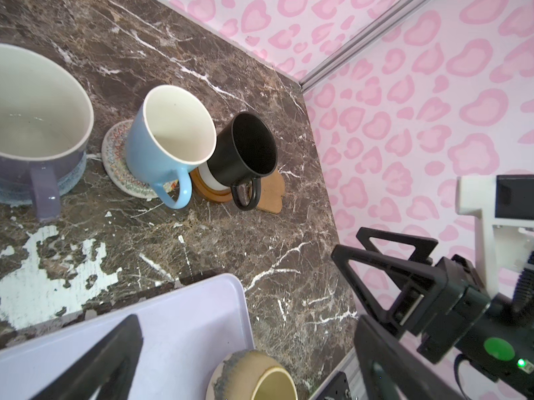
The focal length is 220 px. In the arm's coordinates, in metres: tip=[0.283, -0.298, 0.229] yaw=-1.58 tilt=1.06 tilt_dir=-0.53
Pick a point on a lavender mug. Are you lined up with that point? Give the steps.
Lavender mug: pixel (12, 107)
Where the gripper would land if lowered vertically: (112, 313)
Error right in the image ≈ -0.122 m
Error up in the image ≈ 0.169 m
Image right, in the arm's axes = (cos(yaw), sin(yaw)) = (cos(-1.58), sin(-1.58)) = (-0.009, -1.000)
Image up, in the arm's axes = (-sin(yaw), cos(yaw)) = (1.000, -0.009)
Move = error right × image right + error up × image up = -0.122 × (-0.009, -1.000) + 0.169 × (1.000, -0.009) = (0.170, 0.120) m
Target = tip + move = (0.283, -0.298) + (0.170, 0.120) = (0.453, -0.178) m
Distance to move = √(0.170² + 0.120²) = 0.208 m
Lined up (within 0.02 m)? 0.208 ≥ 0.02, so no
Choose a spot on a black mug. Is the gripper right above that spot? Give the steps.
Black mug: pixel (242, 161)
Where the gripper would land if lowered vertically: (112, 313)
Error right in the image ≈ 0.093 m
Error up in the image ≈ 0.162 m
Image right, in the arm's axes = (cos(yaw), sin(yaw)) = (cos(-1.58), sin(-1.58)) = (-0.009, -1.000)
Image up, in the arm's axes = (-sin(yaw), cos(yaw)) = (1.000, -0.009)
Move = error right × image right + error up × image up = 0.093 × (-0.009, -1.000) + 0.162 × (1.000, -0.009) = (0.161, -0.094) m
Target = tip + move = (0.283, -0.298) + (0.161, -0.094) = (0.444, -0.392) m
Distance to move = √(0.161² + (-0.094)²) = 0.186 m
Lined up (within 0.02 m)? 0.186 ≥ 0.02, so no
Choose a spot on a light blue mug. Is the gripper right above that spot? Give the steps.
Light blue mug: pixel (175, 124)
Where the gripper would land if lowered vertically: (112, 313)
Error right in the image ≈ 0.019 m
Error up in the image ≈ 0.203 m
Image right, in the arm's axes = (cos(yaw), sin(yaw)) = (cos(-1.58), sin(-1.58)) = (-0.009, -1.000)
Image up, in the arm's axes = (-sin(yaw), cos(yaw)) = (1.000, -0.009)
Move = error right × image right + error up × image up = 0.019 × (-0.009, -1.000) + 0.203 × (1.000, -0.009) = (0.203, -0.021) m
Target = tip + move = (0.283, -0.298) + (0.203, -0.021) = (0.486, -0.319) m
Distance to move = √(0.203² + (-0.021)²) = 0.204 m
Lined up (within 0.02 m)? 0.204 ≥ 0.02, so no
